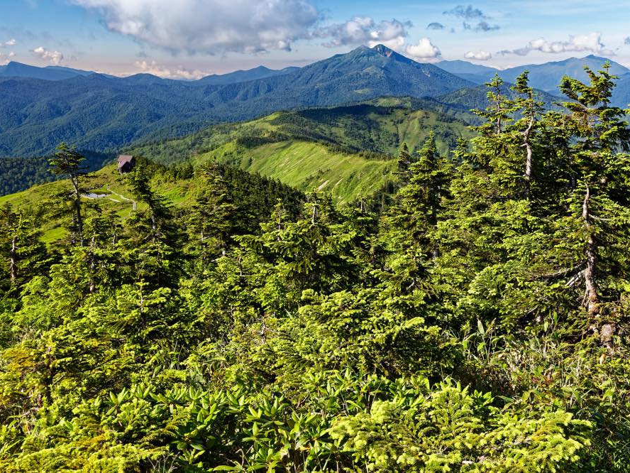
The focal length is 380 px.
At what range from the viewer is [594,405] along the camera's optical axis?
4609 mm

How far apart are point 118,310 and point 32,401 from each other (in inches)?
131

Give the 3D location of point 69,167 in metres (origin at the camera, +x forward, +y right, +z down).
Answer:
(28.59, -18.50, -5.21)

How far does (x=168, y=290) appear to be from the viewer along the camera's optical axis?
808 cm

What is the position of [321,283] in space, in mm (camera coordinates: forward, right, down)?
(11053, 199, 1391)

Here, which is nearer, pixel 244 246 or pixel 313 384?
pixel 313 384

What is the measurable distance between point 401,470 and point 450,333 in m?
4.63

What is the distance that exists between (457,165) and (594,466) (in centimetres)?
2846

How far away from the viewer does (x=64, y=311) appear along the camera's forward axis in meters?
13.1

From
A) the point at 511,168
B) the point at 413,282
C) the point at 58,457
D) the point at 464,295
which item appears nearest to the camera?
the point at 58,457

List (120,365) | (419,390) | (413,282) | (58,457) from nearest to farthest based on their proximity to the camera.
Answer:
(58,457)
(419,390)
(120,365)
(413,282)

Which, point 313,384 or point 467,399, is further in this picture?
point 313,384

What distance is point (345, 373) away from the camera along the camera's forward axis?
14.7ft

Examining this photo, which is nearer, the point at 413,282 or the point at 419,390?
the point at 419,390

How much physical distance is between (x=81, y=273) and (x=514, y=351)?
1377 centimetres

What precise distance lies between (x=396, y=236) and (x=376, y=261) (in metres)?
9.66

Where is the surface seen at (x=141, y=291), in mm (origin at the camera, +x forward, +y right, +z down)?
(8144, -3737, 1188)

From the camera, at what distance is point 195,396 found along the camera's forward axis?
4.19 m

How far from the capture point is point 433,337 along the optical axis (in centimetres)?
540

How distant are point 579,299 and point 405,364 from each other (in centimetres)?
553

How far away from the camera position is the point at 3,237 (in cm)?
2721

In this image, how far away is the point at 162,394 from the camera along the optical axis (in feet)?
14.9

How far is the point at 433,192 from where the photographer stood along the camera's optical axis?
26.5 m
